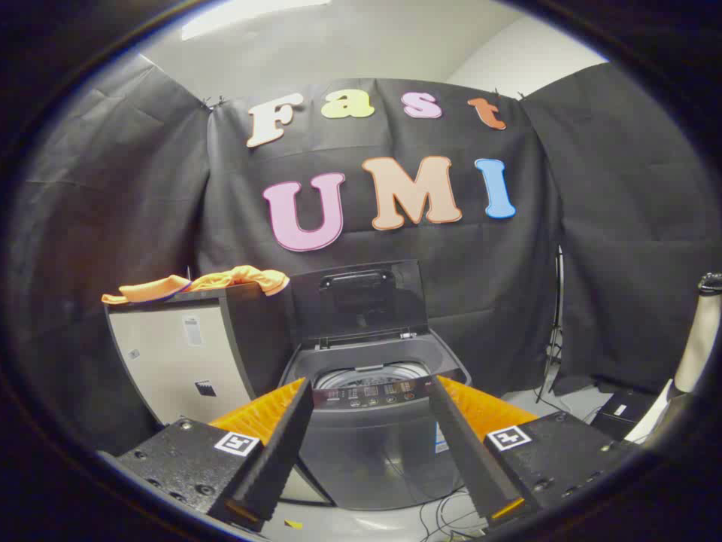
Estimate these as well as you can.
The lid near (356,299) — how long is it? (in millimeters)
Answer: ~347 millimeters
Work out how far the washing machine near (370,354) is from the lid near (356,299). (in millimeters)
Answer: ~173 millimeters
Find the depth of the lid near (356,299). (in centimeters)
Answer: ~64.9 centimeters
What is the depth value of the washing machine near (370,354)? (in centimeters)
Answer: ~62.8 centimeters
